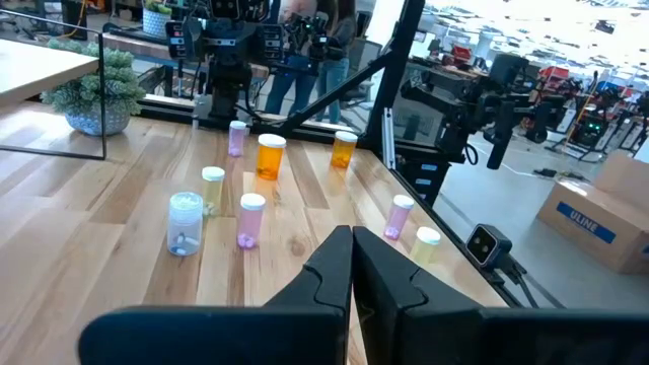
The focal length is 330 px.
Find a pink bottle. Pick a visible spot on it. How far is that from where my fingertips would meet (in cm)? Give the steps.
Where the fingertips would meet: pixel (357, 243), depth ≈ 11.0 cm
Pink bottle: pixel (402, 202), depth ≈ 46.7 cm
Ahead = object depth − fingertip depth = 46.7 − 11.0 = 35.7 cm
Right of the fingertips ≈ 9.7 cm
Down from the fingertips ≈ 0.4 cm
Total distance = √(ahead² + right² + down²) = √(35.7² + 9.7² + 0.4²) = 37.0 cm
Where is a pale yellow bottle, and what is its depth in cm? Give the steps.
Location: (213, 172)
Edges: (213, 166), (213, 215)
Span in the image = 215 − 166 = 49 px
Real span ≈ 6.7 cm
Distance = focal length × real span / span in the image = 330 × 6.7 / 49 = 45.1 cm
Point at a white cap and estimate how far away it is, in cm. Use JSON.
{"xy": [254, 202], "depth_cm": 37.0}
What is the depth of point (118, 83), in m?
0.52
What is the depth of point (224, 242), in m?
0.40
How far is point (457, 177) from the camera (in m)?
3.01
